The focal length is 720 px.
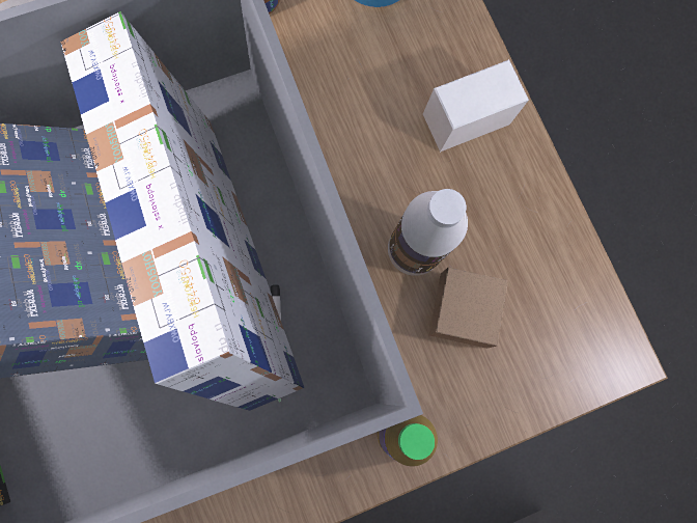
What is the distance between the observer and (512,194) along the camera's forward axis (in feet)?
2.563

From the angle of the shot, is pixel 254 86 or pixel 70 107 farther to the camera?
pixel 254 86

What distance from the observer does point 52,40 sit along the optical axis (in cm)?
59.8

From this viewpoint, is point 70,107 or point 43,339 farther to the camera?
point 70,107

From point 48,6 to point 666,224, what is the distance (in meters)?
1.406

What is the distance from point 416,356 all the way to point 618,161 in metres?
1.075

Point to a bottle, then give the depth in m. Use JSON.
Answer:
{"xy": [410, 441], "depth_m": 0.623}

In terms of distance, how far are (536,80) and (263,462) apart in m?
1.358

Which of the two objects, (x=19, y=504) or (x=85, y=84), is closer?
(x=85, y=84)

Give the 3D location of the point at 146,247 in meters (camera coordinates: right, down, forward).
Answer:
(-0.145, -0.010, 0.511)

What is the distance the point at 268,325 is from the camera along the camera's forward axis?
2.027 feet

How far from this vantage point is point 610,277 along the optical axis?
77.1 cm

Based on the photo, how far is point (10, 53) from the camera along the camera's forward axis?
23.32 inches

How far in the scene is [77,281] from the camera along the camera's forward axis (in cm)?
58.5

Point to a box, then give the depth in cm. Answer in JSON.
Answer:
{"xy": [27, 252], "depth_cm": 57.5}

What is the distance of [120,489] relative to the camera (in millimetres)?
696

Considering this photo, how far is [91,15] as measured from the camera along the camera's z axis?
0.585 metres

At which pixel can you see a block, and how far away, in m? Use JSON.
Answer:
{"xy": [474, 105], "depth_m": 0.722}

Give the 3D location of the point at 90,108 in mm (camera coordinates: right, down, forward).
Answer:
(-202, -120, 557)

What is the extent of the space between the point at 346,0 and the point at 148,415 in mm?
500
